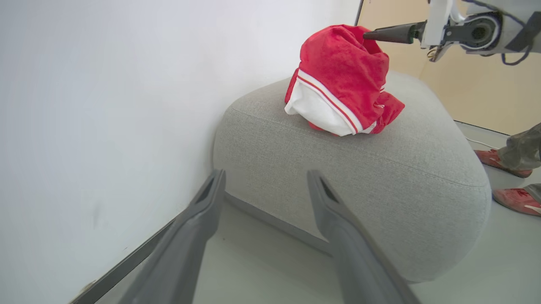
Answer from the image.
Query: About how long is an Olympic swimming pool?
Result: An Olympic swimming pool is 50 metres long.
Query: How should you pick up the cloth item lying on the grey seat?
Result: Pinch a fold of the fabric gently and lift it slowly so it doesn't snag or slip.
Query: Is the surface at x=490, y=235 at less than 400mm from the camera?
Result: No
Query: I'd like the distance from the camera to the surface at x=223, y=153. Use millimeters. Just the number.
Result: 489
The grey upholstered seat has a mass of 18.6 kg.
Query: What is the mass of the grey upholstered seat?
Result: The grey upholstered seat has a mass of 18.6 kg.
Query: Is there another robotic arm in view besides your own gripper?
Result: Yes, there is another robotic arm at the upper right.
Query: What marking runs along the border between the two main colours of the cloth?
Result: There are thin stripes running along that border.
Query: What is the depth value of the surface at x=174, y=153 (millimeters)? Just the number.
Result: 455
Query: Find the distance between the large grey fabric sofa at x=380, y=177 and the camera. Use millimeters. Just the number.
Result: 346
